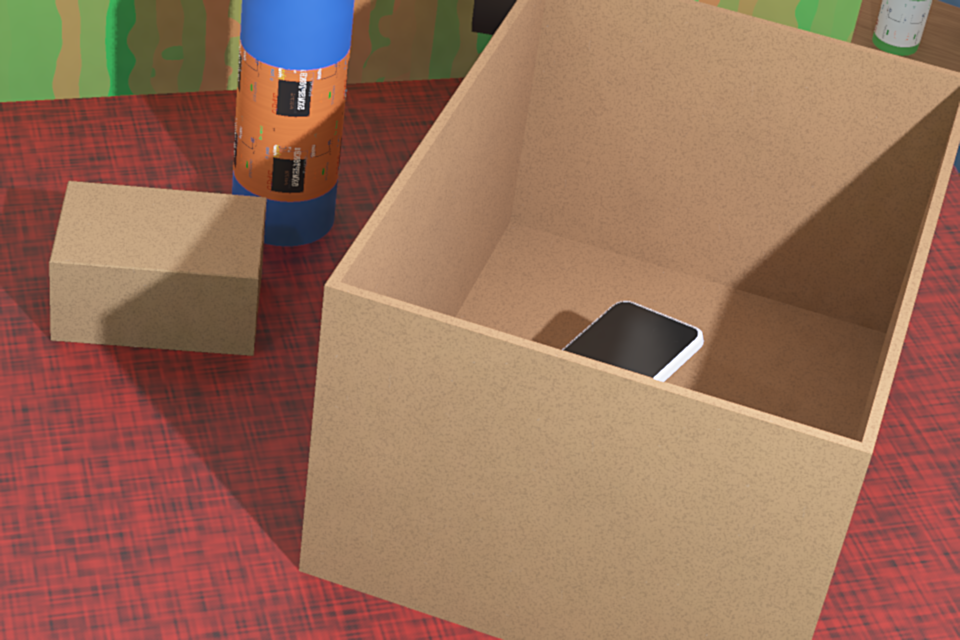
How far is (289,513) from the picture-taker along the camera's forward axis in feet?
4.163

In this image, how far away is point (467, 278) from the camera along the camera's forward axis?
1434 millimetres

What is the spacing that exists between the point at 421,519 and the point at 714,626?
177 millimetres

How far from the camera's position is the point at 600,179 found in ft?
4.855

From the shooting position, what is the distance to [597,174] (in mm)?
1478

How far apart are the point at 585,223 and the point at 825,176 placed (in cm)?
18.7

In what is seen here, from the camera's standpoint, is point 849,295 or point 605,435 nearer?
point 605,435

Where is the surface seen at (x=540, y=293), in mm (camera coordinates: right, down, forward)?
(43, -19, 1465)

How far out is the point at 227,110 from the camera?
1603mm

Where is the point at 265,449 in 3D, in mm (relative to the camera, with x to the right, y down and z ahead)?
(-137, 83, 1311)

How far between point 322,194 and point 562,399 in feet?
1.404

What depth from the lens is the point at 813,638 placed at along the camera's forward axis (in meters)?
1.239

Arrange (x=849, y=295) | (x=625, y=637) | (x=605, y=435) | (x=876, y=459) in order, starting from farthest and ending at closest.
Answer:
1. (x=849, y=295)
2. (x=876, y=459)
3. (x=625, y=637)
4. (x=605, y=435)

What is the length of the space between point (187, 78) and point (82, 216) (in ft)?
1.091

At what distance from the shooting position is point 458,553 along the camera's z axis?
117.9cm

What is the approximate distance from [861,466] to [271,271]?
1.778 feet

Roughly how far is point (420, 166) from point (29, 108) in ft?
1.618

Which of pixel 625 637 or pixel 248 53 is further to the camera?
pixel 248 53

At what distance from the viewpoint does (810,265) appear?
1464 millimetres

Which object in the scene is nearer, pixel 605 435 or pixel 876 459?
pixel 605 435

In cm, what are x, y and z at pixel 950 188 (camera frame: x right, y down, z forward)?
(37.7, -10.5, 163.9)

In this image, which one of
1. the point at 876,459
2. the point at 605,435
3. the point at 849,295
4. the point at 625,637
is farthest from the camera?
the point at 849,295

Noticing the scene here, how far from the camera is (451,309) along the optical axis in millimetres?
1411
